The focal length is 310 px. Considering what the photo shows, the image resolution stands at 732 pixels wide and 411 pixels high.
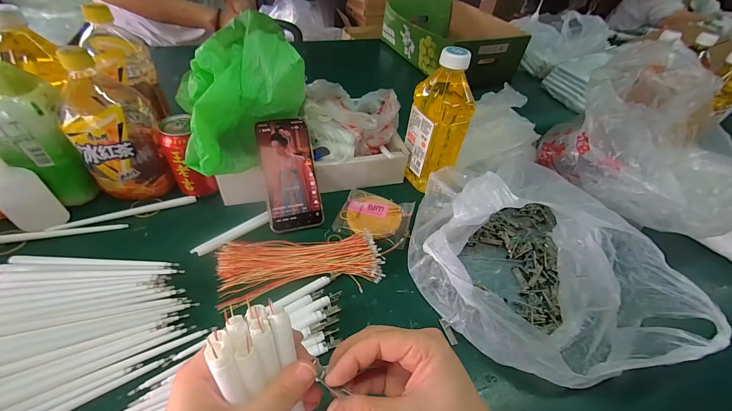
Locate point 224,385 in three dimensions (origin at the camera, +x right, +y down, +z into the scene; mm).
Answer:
(-76, 97, 166)

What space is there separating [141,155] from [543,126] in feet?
2.726

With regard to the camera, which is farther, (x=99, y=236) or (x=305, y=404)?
(x=99, y=236)

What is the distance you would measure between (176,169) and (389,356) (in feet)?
1.349

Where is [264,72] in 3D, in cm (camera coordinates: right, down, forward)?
(-11.8, -15.6, 35.9)

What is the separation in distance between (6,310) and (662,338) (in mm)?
690

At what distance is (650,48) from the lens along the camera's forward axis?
0.497 metres

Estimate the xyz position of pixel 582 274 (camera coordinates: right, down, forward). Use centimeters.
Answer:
(27.5, 8.8, 39.1)

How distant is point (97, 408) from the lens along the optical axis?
285 millimetres

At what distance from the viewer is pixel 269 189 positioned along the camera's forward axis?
1.456 feet

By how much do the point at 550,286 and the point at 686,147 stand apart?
400 mm

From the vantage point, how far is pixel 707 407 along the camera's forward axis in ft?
1.129

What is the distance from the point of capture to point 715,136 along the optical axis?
1.680ft

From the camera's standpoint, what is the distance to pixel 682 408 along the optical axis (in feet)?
1.099

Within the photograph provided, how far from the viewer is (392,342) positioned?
195 mm

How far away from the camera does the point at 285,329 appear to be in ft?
0.617

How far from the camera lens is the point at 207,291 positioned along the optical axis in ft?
1.252

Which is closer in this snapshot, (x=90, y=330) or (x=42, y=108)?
(x=90, y=330)

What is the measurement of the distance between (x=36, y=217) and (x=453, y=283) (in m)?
0.556

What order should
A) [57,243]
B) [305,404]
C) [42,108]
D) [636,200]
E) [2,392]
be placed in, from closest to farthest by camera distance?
[305,404], [2,392], [42,108], [57,243], [636,200]

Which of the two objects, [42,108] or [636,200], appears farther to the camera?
[636,200]

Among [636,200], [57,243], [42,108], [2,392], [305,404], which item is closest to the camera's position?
[305,404]

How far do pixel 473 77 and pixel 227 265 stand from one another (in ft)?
2.660
